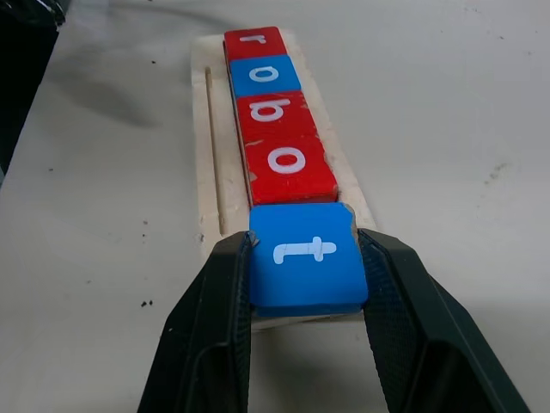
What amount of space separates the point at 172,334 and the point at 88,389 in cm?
5.1

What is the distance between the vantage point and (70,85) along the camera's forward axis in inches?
7.01

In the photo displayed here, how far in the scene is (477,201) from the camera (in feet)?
0.407

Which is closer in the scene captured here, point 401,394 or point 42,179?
point 401,394

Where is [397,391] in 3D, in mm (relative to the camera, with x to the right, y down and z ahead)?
(25, 37, 67)

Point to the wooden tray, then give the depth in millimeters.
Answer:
(210, 155), 141 millimeters

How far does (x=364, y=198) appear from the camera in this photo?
0.125 meters

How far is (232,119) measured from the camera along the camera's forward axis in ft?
0.499

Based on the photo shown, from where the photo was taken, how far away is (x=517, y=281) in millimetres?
105

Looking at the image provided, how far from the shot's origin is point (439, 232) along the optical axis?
0.117 metres

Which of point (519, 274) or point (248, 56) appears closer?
point (519, 274)

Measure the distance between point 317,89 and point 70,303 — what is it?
0.444 ft

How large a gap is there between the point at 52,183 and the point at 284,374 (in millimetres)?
118

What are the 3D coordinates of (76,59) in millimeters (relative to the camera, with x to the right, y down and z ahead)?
(-113, -85, 193)

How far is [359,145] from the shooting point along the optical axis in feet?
0.466

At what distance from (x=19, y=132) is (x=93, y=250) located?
0.085m

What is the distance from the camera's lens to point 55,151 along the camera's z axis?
0.488 ft
